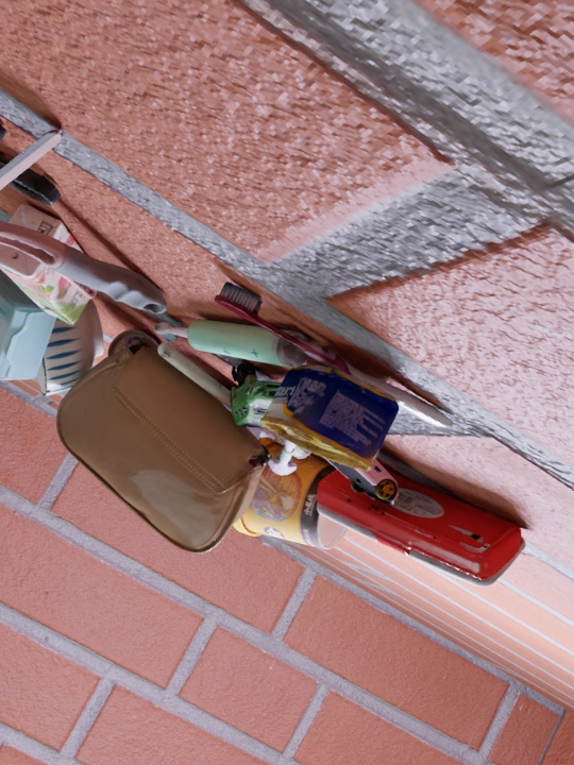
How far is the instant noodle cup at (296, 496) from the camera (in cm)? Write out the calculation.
Opposite edges: (233, 527), (344, 527)
Actual size across the line of sight ≈ 13.0 cm
Size in the image = 344 − 233 = 111 px
Focal length ≈ 980 px
Depth = focal length × actual size / size in the image = 980 × 13.0 / 111 = 114.8 cm
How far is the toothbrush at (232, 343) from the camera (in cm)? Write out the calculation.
Opposite edges: (155, 327), (306, 354)
Actual size across the line of sight ≈ 12.1 cm
Size in the image = √((306 − 155)² + (354 − 327)²) = 153 px
Depth = focal length × actual size / size in the image = 980 × 12.1 / 153 = 77.5 cm
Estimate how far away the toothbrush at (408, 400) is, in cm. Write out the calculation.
Opposite edges: (220, 289), (452, 424)
Actual size across the line of sight ≈ 18.3 cm
Size in the image = √((452 − 220)² + (424 − 289)²) = 268 px
Depth = focal length × actual size / size in the image = 980 × 18.3 / 268 = 66.9 cm
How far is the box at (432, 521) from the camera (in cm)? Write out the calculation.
Opposite edges: (322, 479), (512, 562)
Actual size across the line of sight ≈ 20.1 cm
Size in the image = √((512 − 322)² + (562 − 479)²) = 207 px
Depth = focal length × actual size / size in the image = 980 × 20.1 / 207 = 95.2 cm
